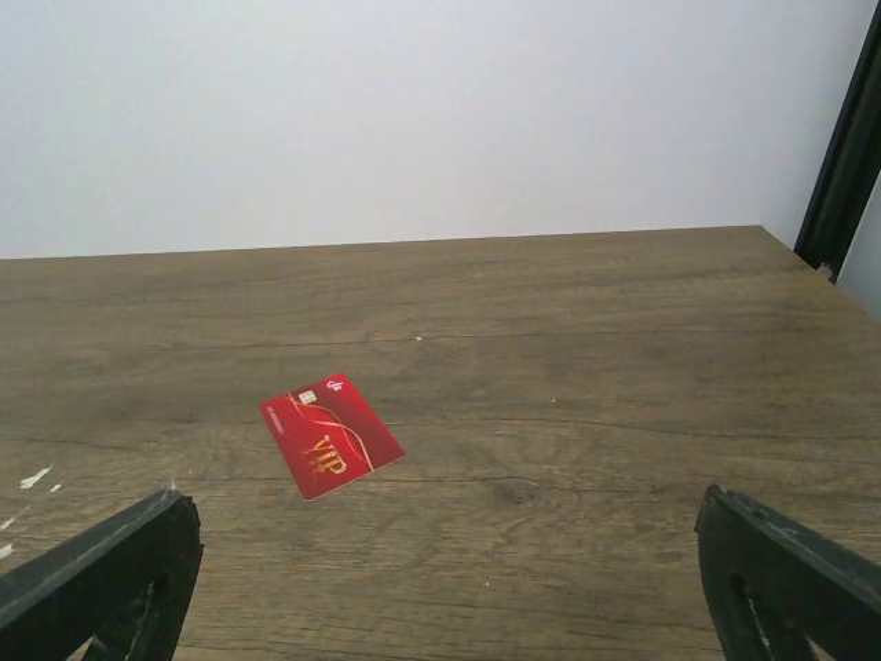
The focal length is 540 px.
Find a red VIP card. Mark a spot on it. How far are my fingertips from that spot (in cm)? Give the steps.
Where the fingertips would meet: pixel (446, 524), depth ≈ 9.5 cm
Red VIP card: pixel (332, 439), depth ≈ 28.6 cm
Ahead = object depth - fingertip depth = 28.6 - 9.5 = 19.1 cm
Right of the fingertips ≈ -5.8 cm
Down from the fingertips ≈ 2.4 cm
Distance = √(ahead² + right² + down²) = √(19.1² + (-5.8)² + 2.4²) = 20.1 cm
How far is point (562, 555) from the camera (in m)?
0.221
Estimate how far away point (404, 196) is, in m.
0.487
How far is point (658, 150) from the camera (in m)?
0.459
